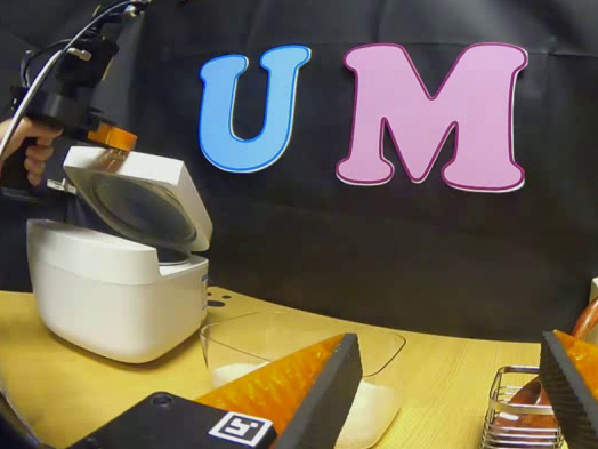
Tell me the distance from the camera to the spoon at (591, 319). Report lengths in inches. Just the number. 10.2
For this photo, is the surface at (498, 185) or the holder at (523, 435) closer to the camera? holder at (523, 435)
Is it more than 63 in from the camera to the surface at (313, 31)? (yes/no) No
Let me know the depth of the surface at (567, 213). Report lengths in inches. Just the number. 20.6
how far is it the holder at (523, 435) to the spoon at (591, 319)
Report lengths in inches. Just the number. 6.0
Tell me whether the surface at (217, 40) is closer to the camera than the surface at (374, 245). (yes/no) No
